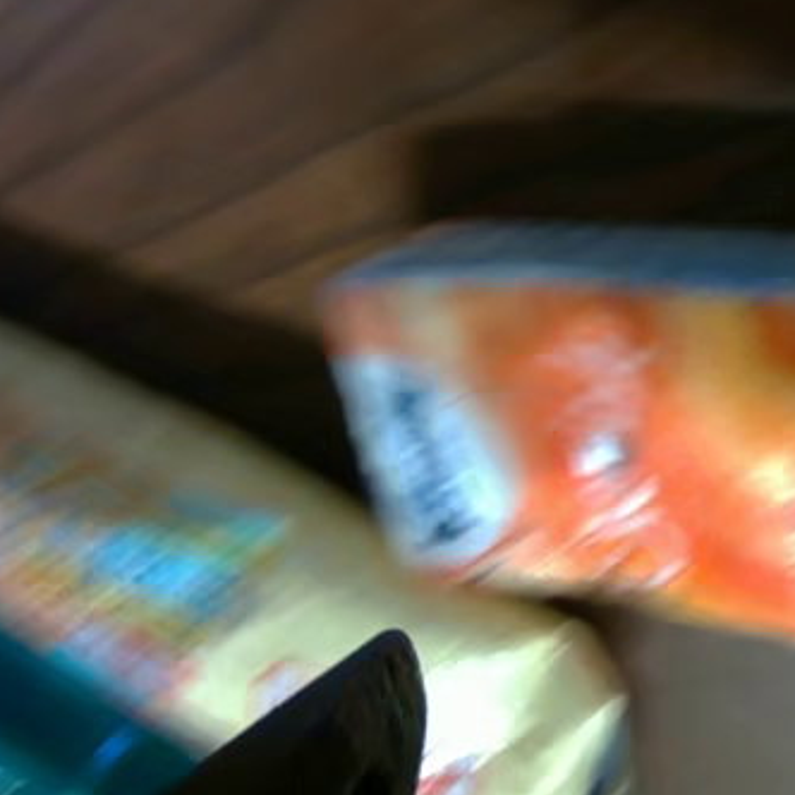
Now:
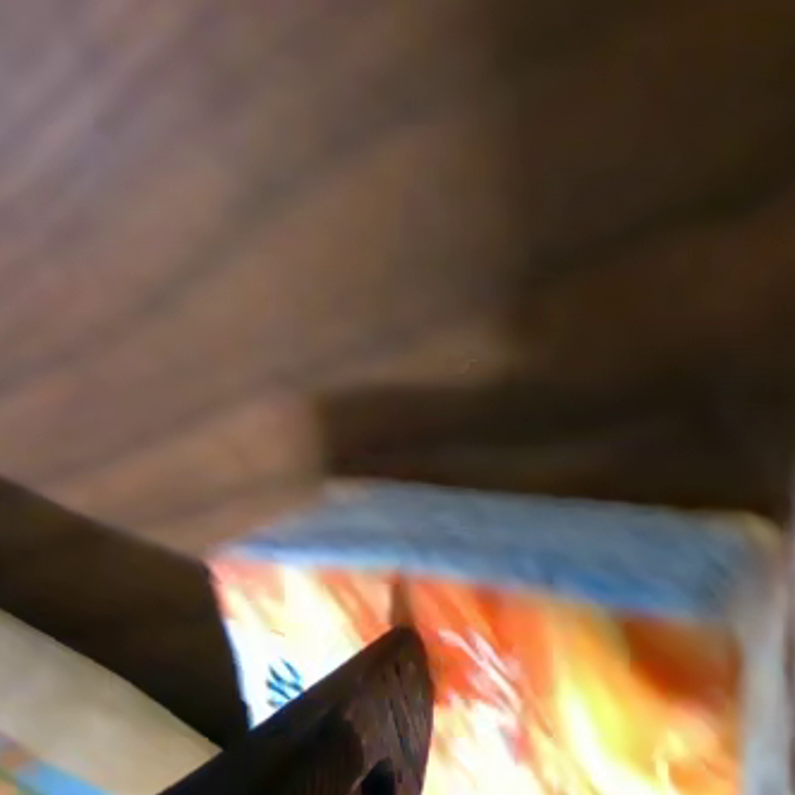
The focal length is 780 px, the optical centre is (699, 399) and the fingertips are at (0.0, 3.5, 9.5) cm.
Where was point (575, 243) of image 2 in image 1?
out of view
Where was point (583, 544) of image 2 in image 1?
[694, 256]
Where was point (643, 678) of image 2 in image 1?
[770, 351]
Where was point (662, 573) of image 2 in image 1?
[775, 275]
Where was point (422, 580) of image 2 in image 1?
[550, 288]
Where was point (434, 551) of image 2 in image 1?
[555, 264]
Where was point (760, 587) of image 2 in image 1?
out of view
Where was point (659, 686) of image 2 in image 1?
[784, 358]
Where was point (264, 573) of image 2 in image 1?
[381, 297]
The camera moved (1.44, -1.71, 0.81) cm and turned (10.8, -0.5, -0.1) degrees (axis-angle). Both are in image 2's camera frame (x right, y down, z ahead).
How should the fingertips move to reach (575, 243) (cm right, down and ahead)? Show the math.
In image 1: out of view, so can't triangulate
Depth ≈ 9.7 cm
Right of the camera = (x - centre x) * depth / focal length = (575 - 699) * 9.7 / 780 = -1.5 cm
Down from the camera = (y - centre y) * depth / focal length = (243 - 399) * 9.7 / 780 = -1.9 cm
From the fingertips = (right, down, depth) - fingertips = (-1.5, -1.9, 9.7) - (0.0, 3.5, 9.5) = (-1.5, -5.4, 0.2) cm
Between the fingers? no
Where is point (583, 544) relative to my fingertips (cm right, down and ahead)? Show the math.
In image 1: (694, 256)
Lens distortion: small
With the camera's turn undone = (694, 256) rotated by (-10.8, 0.5, 0.1) degrees = (701, 405)
Disparity in y = 405 - 544 = -139 px
Pixels from centre = 405 - 399 = 6 px
Depth = (focal length * move down - pixels from centre * move ahead) / disparity = (780 * (-1.71) - 6 * 0.81) / (-139) = (-1333.8 - 4.86) / (-139) = -1338.66 / (-139) = 9.6 cm
Right of the camera = (x - centre x) * depth / focal length = (583 - 699) * 9.6 / 780 = -1.4 cm
Down from the camera = (y - centre y) * depth / focal length = (544 - 399) * 9.6 / 780 = 1.8 cm
From the fingertips = (right, down, depth) - fingertips = (-1.4, 1.8, 9.6) - (0.0, 3.5, 9.5) = (-1.4, -1.7, 0.1) cm
Between the fingers? maybe
